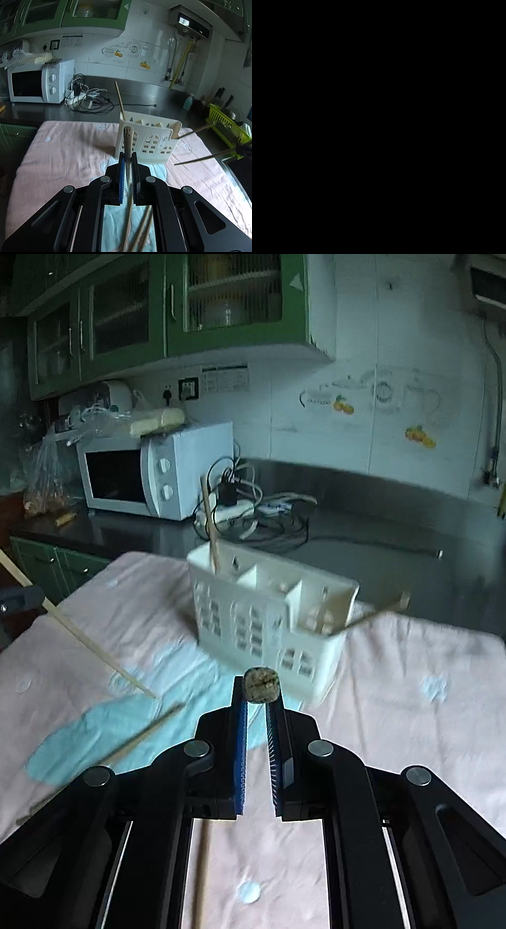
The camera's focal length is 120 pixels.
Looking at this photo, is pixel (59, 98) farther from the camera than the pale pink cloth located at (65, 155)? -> yes
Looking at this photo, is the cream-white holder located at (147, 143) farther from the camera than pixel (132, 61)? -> no
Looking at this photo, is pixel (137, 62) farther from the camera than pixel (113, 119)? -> yes
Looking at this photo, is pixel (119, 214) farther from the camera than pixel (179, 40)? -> no
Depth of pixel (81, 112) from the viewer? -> Depth: 61.0 centimeters.
